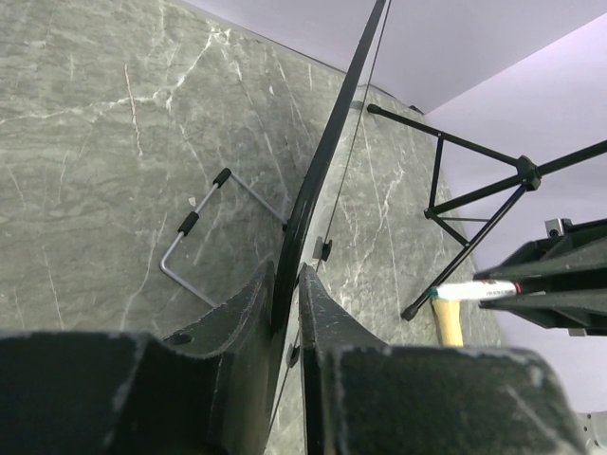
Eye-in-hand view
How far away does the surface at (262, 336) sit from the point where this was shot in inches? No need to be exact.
4

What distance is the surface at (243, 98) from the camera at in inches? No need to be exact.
20

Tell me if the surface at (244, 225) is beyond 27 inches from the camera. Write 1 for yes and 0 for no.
0

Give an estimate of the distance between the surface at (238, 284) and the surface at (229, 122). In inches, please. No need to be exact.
8

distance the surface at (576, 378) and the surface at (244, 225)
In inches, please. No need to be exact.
35

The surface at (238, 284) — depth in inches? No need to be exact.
16

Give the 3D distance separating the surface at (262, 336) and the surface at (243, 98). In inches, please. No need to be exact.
18

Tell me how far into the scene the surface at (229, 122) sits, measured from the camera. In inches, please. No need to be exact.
18

